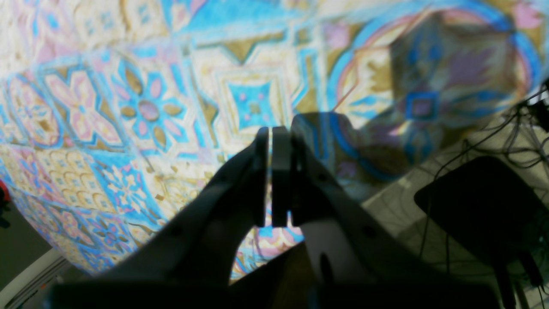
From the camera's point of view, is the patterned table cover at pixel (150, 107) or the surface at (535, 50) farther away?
The patterned table cover at pixel (150, 107) lies farther out.
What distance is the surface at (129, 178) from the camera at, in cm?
Maybe 24.5 centimetres.
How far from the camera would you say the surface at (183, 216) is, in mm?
It's about 67 millimetres away.
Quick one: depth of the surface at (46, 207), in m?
The surface at (46, 207) sits about 0.379 metres away.
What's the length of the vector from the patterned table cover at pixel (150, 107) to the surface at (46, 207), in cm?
approx 36.7 centimetres
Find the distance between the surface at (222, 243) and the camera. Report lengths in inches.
Its depth is about 3.0 inches.
